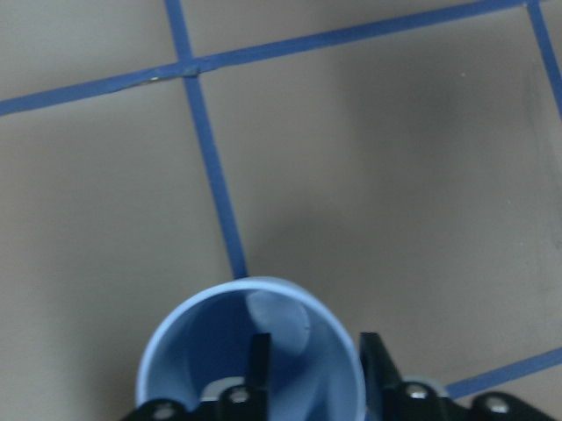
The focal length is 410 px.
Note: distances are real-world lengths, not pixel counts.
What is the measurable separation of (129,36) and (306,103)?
11.8cm

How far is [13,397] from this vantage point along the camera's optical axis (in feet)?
0.76

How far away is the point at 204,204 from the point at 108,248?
6.2cm

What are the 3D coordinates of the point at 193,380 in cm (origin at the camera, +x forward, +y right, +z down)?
(18.7, -4.1, 7.7)

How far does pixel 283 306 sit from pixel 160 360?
3.04 inches

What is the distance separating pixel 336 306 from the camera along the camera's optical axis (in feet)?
0.83

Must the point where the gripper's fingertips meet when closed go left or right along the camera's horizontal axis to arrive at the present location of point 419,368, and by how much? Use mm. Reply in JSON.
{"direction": "right", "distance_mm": 73}

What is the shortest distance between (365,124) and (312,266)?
3.86 inches

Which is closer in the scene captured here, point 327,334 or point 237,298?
point 327,334

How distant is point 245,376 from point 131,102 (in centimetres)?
19.1

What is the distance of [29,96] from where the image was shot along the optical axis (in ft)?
0.80

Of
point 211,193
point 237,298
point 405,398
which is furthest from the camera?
point 211,193

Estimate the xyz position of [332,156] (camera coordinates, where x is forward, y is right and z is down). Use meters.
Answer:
(0.260, 0.031, -0.036)

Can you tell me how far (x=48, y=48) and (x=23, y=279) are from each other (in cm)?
14.0

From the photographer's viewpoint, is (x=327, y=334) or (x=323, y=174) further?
(x=323, y=174)

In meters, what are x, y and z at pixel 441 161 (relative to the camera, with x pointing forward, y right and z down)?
(0.267, 0.104, -0.033)

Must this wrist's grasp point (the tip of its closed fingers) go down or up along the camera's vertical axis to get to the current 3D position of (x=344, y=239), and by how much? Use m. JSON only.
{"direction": "up", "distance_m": 0.041}

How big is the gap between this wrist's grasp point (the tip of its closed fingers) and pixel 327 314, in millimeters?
17

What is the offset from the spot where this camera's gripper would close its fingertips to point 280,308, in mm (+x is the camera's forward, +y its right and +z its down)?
(59, -14, -6)

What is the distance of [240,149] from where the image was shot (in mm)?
255

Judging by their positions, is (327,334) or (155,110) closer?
(327,334)

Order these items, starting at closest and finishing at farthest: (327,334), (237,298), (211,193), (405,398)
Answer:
1. (405,398)
2. (327,334)
3. (237,298)
4. (211,193)

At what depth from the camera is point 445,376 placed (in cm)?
25.6

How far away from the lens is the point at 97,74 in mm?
250

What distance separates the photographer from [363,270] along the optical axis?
0.841 feet

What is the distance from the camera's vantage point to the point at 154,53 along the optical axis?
255mm

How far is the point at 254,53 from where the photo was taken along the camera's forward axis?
10.28 inches
